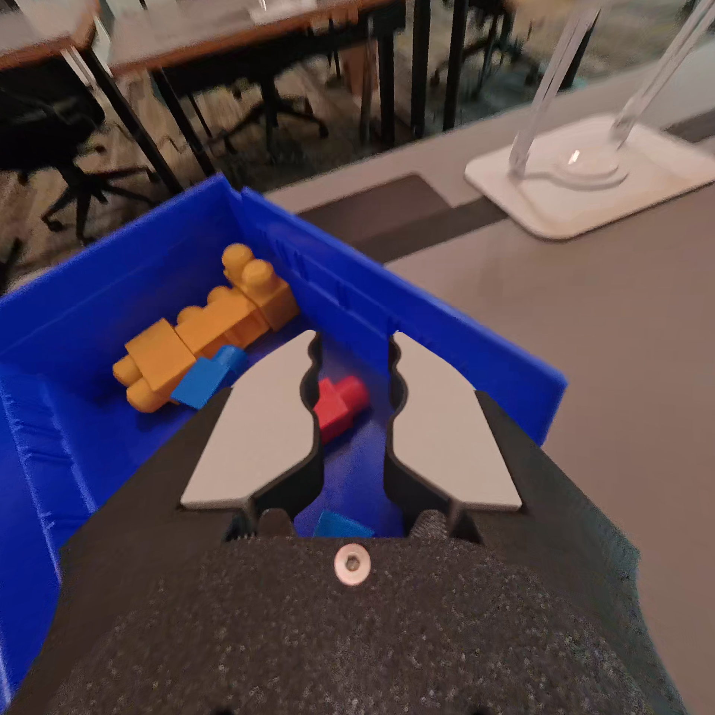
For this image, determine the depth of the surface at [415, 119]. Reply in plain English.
The z-distance from the camera to the surface at [415, 119] is 171.7 centimetres.
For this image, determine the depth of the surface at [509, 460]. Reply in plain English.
The z-distance from the camera to the surface at [509, 460] is 7.2 centimetres.
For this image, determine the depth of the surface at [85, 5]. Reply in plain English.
The z-distance from the camera to the surface at [85, 5] is 108.4 centimetres.
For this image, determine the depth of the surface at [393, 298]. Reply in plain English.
The z-distance from the camera to the surface at [393, 298] is 17.2 centimetres.
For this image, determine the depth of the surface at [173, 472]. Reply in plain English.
The z-distance from the camera to the surface at [173, 472] is 6.7 centimetres.
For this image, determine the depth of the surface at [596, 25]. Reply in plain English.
The z-distance from the camera to the surface at [596, 25] is 230.4 centimetres.
